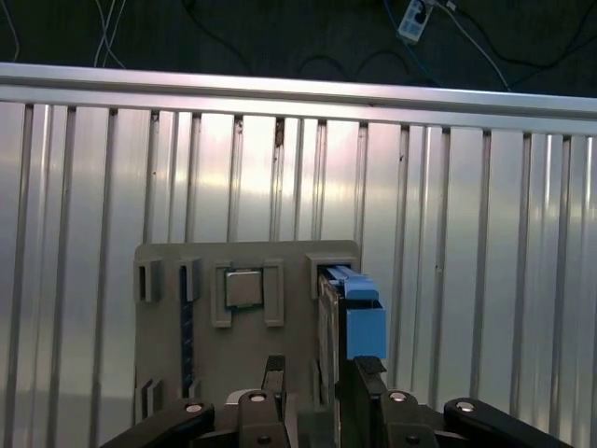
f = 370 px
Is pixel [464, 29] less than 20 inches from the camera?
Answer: No.
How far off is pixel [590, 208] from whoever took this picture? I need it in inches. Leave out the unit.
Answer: 14.0
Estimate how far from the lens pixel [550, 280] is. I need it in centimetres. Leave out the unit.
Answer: 35.4
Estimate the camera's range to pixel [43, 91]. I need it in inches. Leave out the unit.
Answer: 13.8
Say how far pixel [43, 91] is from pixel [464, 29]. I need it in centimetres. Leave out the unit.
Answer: 128.7
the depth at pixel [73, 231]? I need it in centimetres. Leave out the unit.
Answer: 34.8
